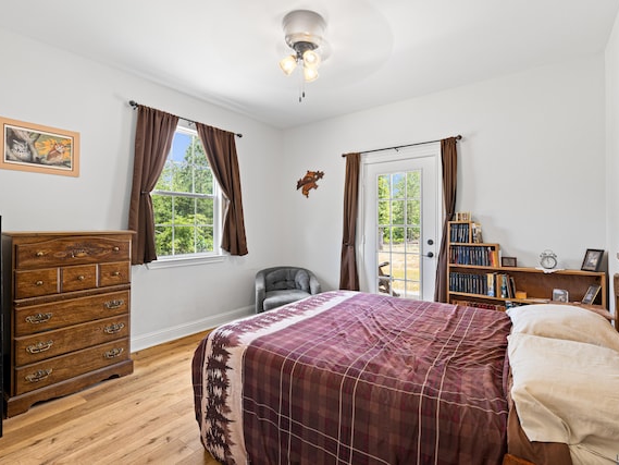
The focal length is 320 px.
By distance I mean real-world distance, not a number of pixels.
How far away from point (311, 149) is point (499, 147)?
8.00 feet

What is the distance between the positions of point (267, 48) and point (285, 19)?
1.60ft

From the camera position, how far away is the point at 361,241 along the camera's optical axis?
13.9ft

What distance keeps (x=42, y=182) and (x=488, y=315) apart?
3688mm

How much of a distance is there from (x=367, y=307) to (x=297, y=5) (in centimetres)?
218

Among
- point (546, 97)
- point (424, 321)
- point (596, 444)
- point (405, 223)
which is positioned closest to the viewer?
point (596, 444)

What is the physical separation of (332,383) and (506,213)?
9.14 ft

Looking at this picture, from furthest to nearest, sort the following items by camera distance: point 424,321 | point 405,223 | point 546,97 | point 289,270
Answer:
point 289,270 > point 405,223 > point 546,97 > point 424,321

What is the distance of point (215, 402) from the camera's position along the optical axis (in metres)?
1.73

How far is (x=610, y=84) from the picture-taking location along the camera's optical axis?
2532mm

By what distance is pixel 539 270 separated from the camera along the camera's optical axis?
2897 millimetres

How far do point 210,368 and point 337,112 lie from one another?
3573 millimetres

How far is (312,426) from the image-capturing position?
1.38m

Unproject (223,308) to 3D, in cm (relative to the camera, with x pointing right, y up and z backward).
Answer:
(-112, -100, -421)

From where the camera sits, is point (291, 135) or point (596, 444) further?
point (291, 135)

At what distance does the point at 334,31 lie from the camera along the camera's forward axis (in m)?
2.38

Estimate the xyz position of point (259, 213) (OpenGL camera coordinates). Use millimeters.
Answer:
(-724, 267, -4674)

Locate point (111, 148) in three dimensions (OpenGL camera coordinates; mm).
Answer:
(-1924, 814, -3162)

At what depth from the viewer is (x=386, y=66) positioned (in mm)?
3052

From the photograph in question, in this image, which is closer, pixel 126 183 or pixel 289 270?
pixel 126 183

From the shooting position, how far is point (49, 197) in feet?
9.14

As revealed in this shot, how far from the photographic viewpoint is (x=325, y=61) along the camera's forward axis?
9.40 ft

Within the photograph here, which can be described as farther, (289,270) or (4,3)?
(289,270)
